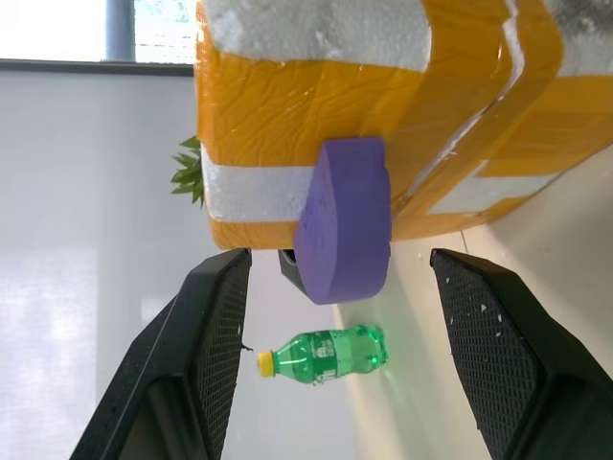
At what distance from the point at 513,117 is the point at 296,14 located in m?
0.069

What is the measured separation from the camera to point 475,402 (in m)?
0.079

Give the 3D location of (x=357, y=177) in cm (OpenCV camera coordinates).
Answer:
(1.3, -1.4, 9.9)

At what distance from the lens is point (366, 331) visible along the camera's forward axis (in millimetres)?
475

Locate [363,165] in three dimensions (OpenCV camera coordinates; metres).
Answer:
(0.015, -0.017, 0.099)

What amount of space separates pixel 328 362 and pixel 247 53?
0.427 metres

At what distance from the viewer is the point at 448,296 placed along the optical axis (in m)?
0.095

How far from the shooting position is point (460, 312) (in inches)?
3.49

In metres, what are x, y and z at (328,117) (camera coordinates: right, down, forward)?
(0.005, -0.028, 0.093)

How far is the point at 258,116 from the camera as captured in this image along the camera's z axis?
0.091 meters

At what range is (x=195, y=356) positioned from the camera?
0.062 metres

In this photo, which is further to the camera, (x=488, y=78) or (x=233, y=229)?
(x=233, y=229)

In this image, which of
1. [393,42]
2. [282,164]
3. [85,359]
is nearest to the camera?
[393,42]

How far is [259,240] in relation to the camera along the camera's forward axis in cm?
15.3

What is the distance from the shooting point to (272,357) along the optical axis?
462mm

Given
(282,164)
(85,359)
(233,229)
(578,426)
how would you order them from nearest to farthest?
(578,426) → (282,164) → (233,229) → (85,359)

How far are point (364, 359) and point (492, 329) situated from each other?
1.367 ft

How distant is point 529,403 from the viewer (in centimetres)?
6.2

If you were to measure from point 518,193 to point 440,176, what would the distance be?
0.067 meters

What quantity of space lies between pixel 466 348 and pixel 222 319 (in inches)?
2.12

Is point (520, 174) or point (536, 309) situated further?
point (520, 174)

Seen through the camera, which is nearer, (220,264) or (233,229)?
(220,264)
